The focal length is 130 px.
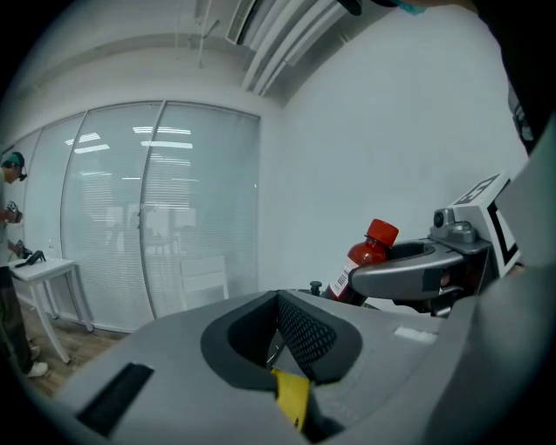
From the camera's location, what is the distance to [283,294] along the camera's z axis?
9.9 centimetres

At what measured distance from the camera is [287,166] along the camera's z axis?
1.242m

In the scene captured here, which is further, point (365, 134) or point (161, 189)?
point (161, 189)

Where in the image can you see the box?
(291, 396)

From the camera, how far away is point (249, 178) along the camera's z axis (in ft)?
4.162

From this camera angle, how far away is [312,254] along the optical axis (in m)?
0.924

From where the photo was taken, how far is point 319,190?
2.933 feet

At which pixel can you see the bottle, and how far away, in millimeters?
[365, 256], 112 millimeters

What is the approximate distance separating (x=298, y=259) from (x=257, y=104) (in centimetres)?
175.4

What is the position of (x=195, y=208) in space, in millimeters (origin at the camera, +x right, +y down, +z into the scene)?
(-720, -128, 1046)

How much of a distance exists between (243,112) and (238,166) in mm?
640

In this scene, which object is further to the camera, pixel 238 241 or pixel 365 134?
pixel 238 241

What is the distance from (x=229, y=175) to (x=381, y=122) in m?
1.222

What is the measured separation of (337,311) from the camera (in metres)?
0.063

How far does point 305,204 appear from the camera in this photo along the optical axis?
39.78 inches

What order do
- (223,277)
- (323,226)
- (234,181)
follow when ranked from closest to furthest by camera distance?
(323,226) → (223,277) → (234,181)

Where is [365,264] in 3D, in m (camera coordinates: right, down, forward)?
(0.081, 0.039, 0.106)

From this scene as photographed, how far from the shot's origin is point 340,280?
118mm

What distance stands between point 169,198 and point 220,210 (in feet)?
1.519
